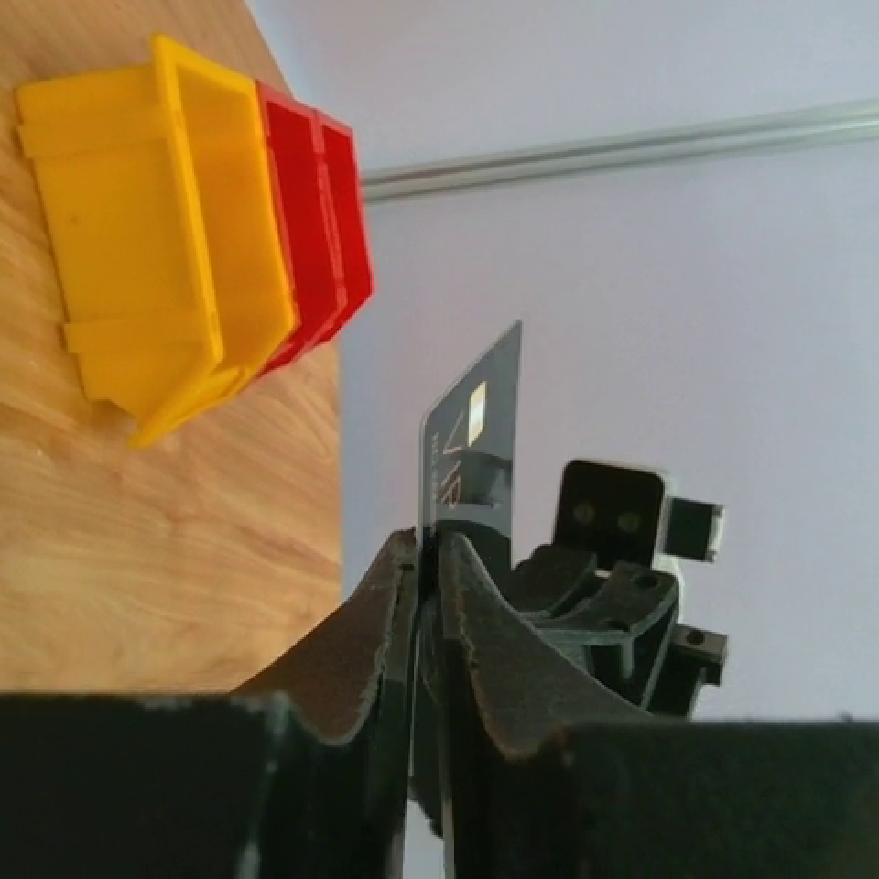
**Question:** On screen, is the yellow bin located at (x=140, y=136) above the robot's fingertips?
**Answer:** Yes.

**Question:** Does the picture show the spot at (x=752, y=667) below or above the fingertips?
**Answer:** Below.

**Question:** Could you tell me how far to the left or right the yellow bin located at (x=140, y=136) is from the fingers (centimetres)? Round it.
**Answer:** Left by 13 centimetres.

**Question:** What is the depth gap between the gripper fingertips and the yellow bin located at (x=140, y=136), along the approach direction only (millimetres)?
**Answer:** 240 millimetres.

